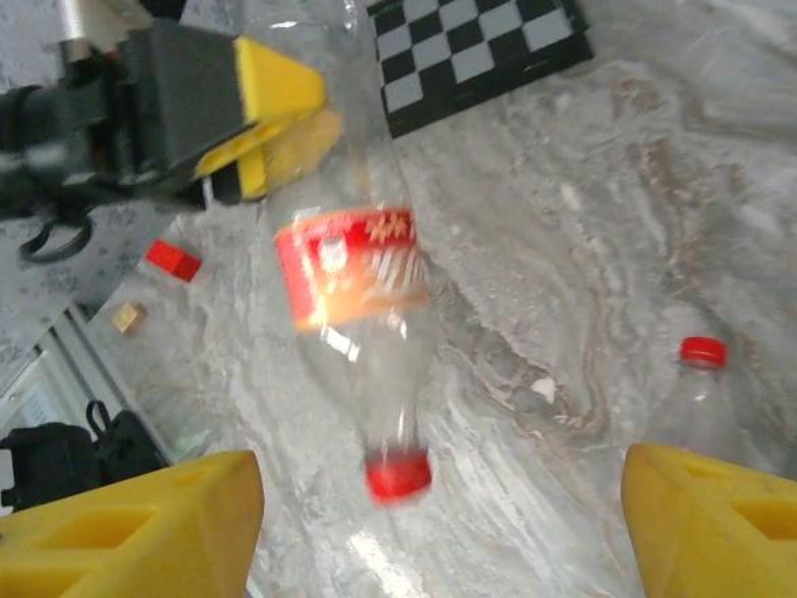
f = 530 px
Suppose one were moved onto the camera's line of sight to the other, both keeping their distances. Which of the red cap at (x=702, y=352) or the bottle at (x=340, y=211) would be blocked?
the red cap
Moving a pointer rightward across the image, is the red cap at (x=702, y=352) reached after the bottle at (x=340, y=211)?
yes
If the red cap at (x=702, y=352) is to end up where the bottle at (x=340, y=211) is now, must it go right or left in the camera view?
left
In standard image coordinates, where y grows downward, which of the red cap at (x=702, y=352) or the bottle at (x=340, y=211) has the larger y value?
the red cap
